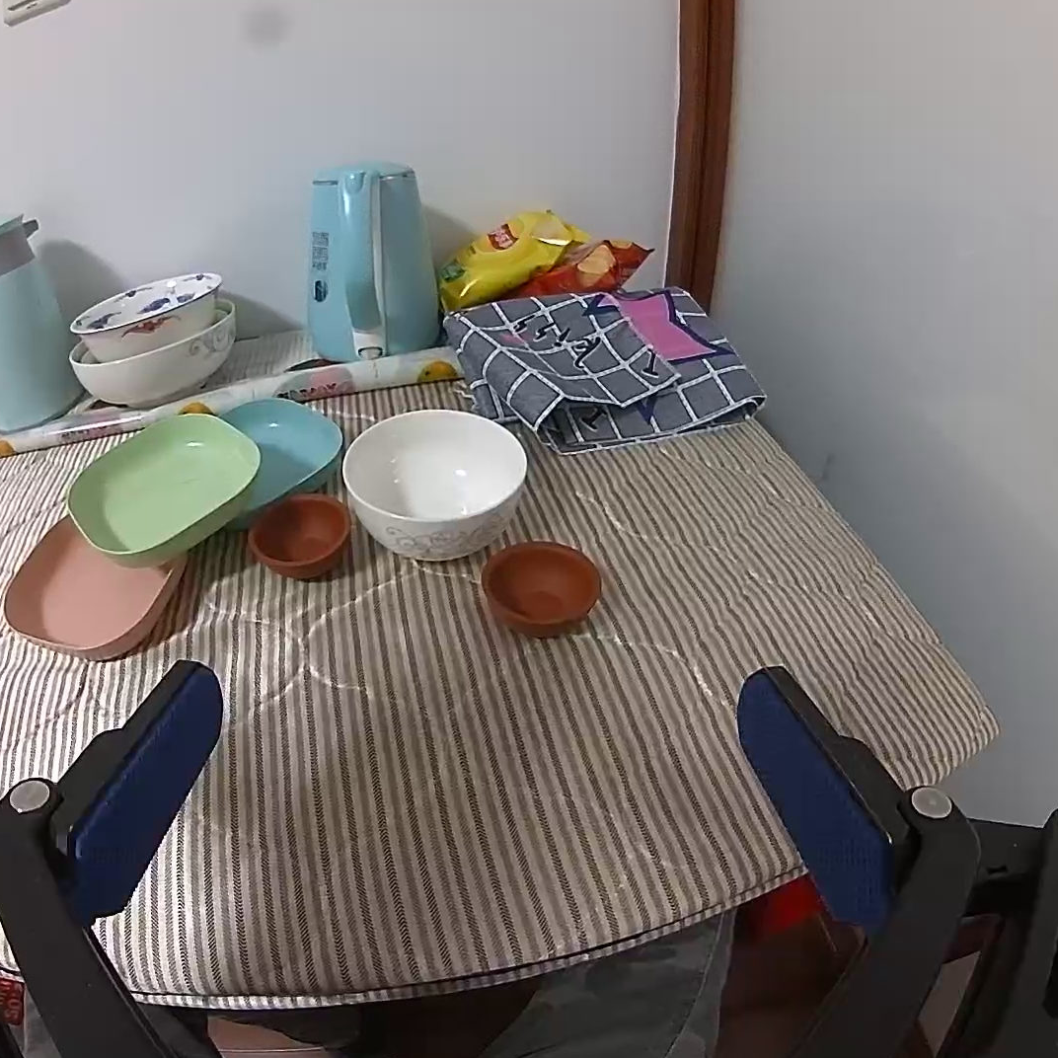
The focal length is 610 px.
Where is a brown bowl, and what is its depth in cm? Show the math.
Location: (541, 587)
Opposite edges: (482, 590), (601, 590)
Apparent span = 601 - 482 = 119 px
Physical span ~ 7.2 cm
Distance from the camera = focal length * physical span / apparent span = 610 * 7.2 / 119 = 36.9 cm
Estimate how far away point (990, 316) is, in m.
0.349
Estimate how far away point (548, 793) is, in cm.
28.4
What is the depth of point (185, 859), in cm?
24.5
